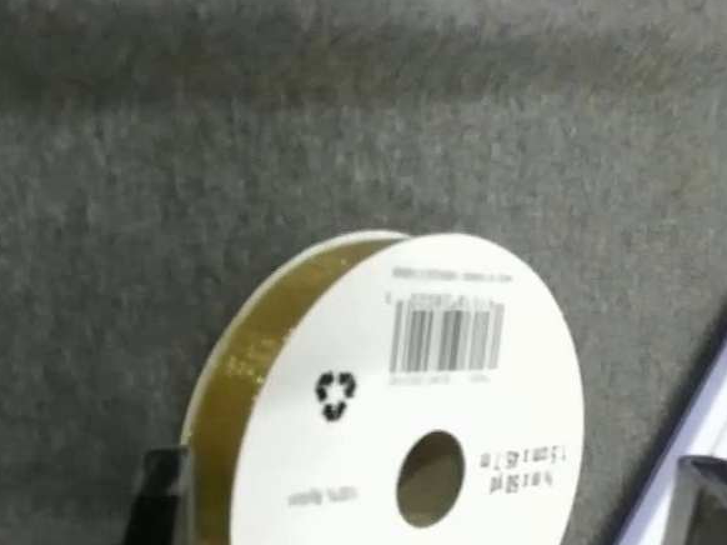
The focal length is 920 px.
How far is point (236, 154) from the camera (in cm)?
17.2
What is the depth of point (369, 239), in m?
0.194
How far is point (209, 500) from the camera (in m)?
0.166
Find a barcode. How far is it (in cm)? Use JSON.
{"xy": [446, 326], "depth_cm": 18.4}
